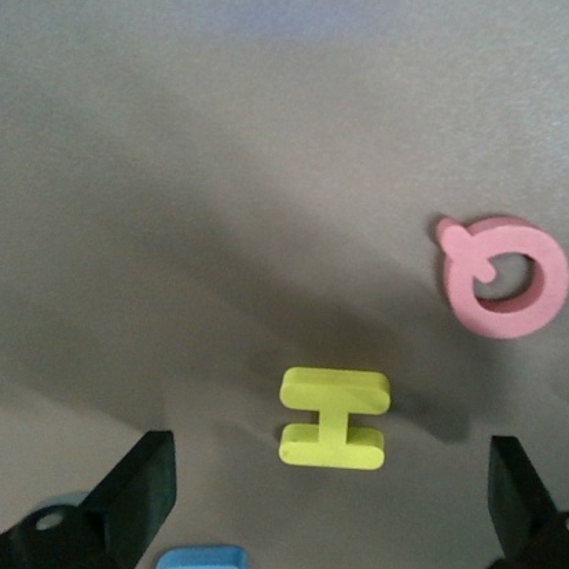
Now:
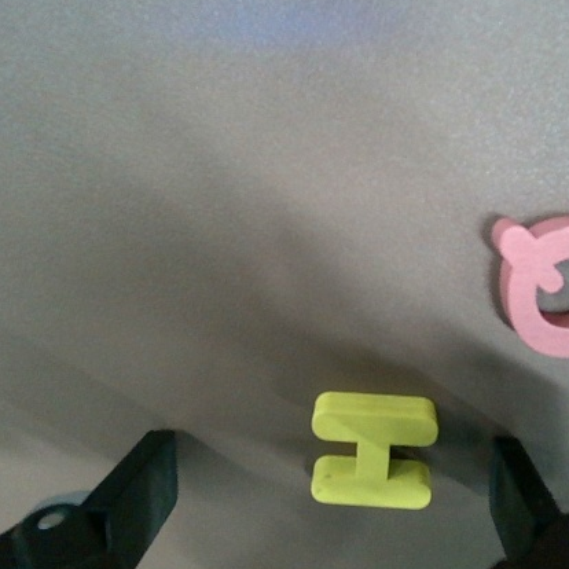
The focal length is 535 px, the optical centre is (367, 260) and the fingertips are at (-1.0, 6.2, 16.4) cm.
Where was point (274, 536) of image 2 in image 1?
[245, 492]
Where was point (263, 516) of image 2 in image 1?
[236, 474]
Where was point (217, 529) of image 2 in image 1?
[194, 485]
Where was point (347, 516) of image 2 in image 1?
[311, 474]
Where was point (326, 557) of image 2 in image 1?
[293, 510]
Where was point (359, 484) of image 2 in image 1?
[322, 448]
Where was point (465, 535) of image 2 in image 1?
[415, 492]
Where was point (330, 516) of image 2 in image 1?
[296, 474]
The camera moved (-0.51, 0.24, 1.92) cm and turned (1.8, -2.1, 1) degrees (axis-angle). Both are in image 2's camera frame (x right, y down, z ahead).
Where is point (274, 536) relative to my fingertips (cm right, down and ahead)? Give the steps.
In image 1: (245, 492)
Lens distortion: small
Corrected for the turn = (245, 492) rotated by (-1.8, 2.1, -1) degrees = (268, 512)
Parallax in y = 512 - 536 = -24 px
Pixels from centre = 512 - 260 = 252 px
Depth = (focal length * move down - pixels from centre * move ahead) / parallax = (535 * 0.24 - 252 * 1.92) / (-24) = (128.4 - 483.84) / (-24) = -355.44 / (-24) = 14.8 cm
Right of the camera = (x - centre x) * depth / focal length = (274 - 367) * 14.8 / 535 = -2.6 cm
Down from the camera = (y - centre y) * depth / focal length = (536 - 260) * 14.8 / 535 = 7.6 cm
Offset = (right, down, depth) - fingertips = (-2.6, 7.6, 14.8) - (-1.0, 6.2, 16.4) = (-1.6, 1.4, -1.6) cm
Is that point where the fingertips would close? maybe
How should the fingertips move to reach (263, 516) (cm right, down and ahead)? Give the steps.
In image 1: (236, 474)
Lens distortion: small
Corrected for the turn = (236, 474) rotated by (-1.8, 2.1, -1) degrees = (259, 494)
Parallax in y = 494 - 516 = -22 px
Pixels from centre = 494 - 260 = 234 px
Depth = (focal length * move down - pixels from centre * move ahead) / parallax = (535 * 0.24 - 234 * 1.92) / (-22) = (128.4 - 449.28) / (-22) = -320.88 / (-22) = 14.6 cm
Right of the camera = (x - centre x) * depth / focal length = (263 - 367) * 14.6 / 535 = -2.8 cm
Down from the camera = (y - centre y) * depth / focal length = (516 - 260) * 14.6 / 535 = 7.0 cm
Offset = (right, down, depth) - fingertips = (-2.8, 7.0, 14.6) - (-1.0, 6.2, 16.4) = (-1.8, 0.8, -1.8) cm
Is that point where the fingertips would close? yes
